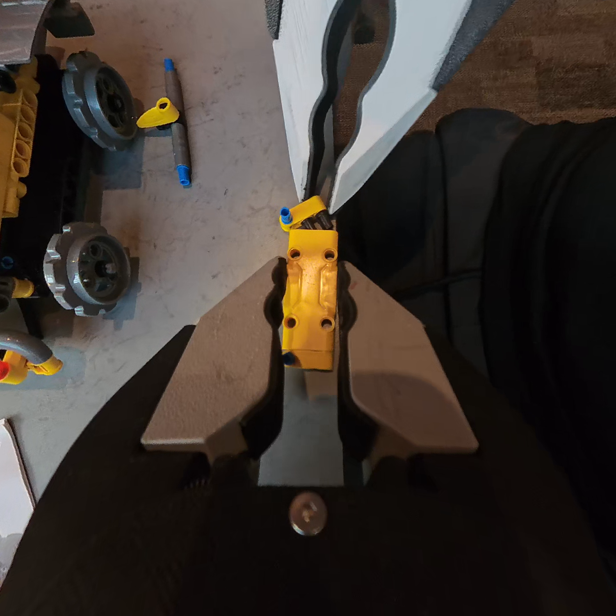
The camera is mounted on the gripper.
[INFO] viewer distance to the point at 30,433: 15.0cm
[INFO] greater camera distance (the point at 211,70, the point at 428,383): the point at 211,70
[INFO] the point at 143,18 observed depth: 17.4cm
